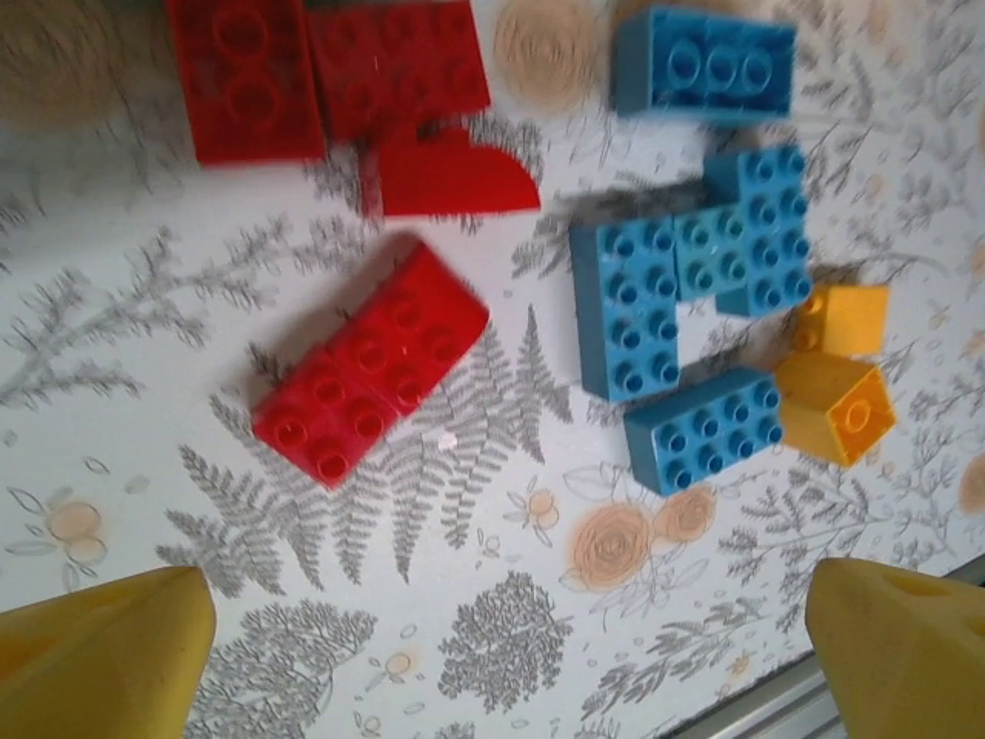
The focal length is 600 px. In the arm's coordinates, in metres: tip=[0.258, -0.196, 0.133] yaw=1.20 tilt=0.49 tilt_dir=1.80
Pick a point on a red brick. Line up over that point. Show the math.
Red brick: at (370, 362)
Spot straight below the gripper: (375, 432)
Offset right in the picture ≈ 0.000 m
Offset up in the picture ≈ 0.022 m
Picture right, in the arm's axes = (cos(yaw), sin(yaw)) = (cos(1.20), sin(1.20)) = (0.362, 0.932)
Picture up, in the arm's axes = (-sin(yaw), cos(yaw)) = (-0.932, 0.362)
Move = offset right × picture right + offset up × picture up = 0.000 × (0.362, 0.932) + 0.022 × (-0.932, 0.362) = (-0.021, 0.008) m
Target = tip + move = (0.258, -0.196) + (-0.021, 0.008) = (0.237, -0.188) m
Length of the move = √((-0.021)² + 0.008²) = 0.022 m
Lined up already (within 0.02 m)? 0.022 ≥ 0.02, so no
